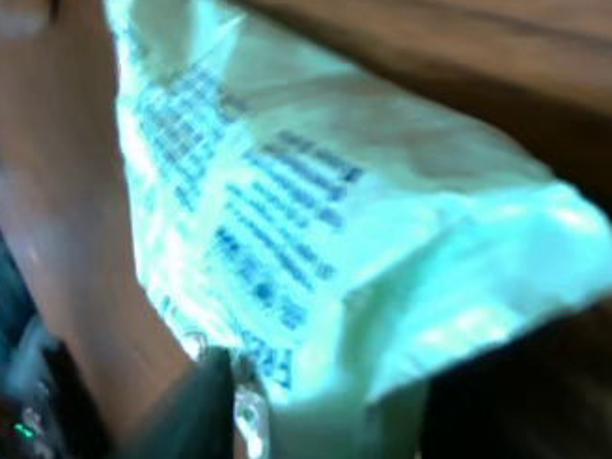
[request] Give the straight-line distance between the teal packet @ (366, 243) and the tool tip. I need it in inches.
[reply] 1.5
